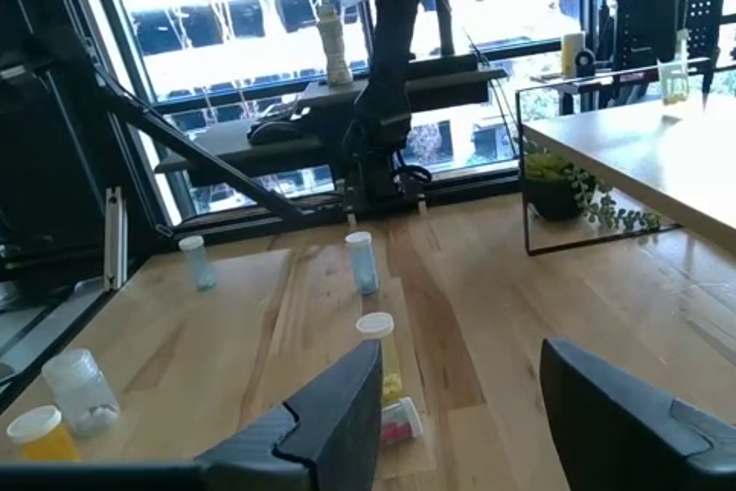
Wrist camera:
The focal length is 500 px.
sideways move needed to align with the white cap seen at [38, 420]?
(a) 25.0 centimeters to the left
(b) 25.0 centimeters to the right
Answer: a
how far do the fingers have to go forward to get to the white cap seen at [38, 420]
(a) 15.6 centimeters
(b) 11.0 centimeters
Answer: a
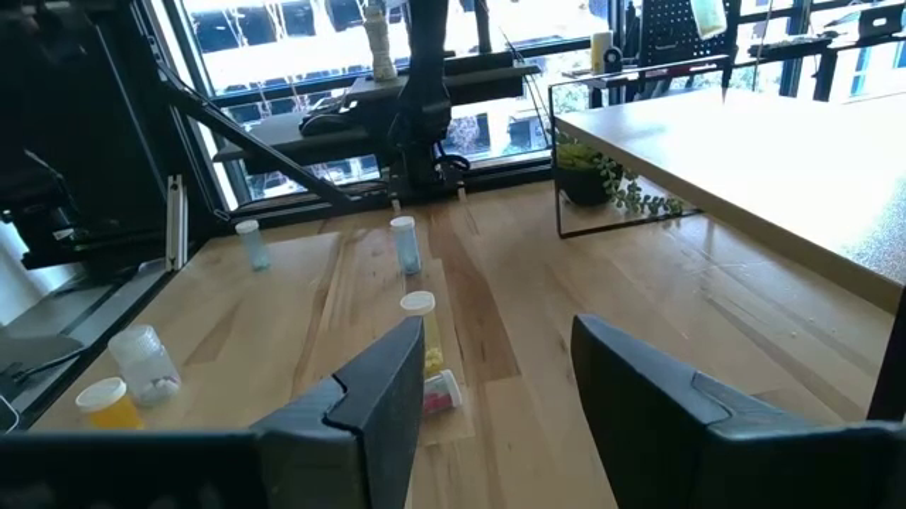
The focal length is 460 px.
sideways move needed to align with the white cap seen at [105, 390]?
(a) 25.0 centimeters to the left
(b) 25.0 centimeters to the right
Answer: a
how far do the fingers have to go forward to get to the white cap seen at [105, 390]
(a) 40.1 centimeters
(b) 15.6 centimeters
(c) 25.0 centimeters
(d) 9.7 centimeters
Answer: b
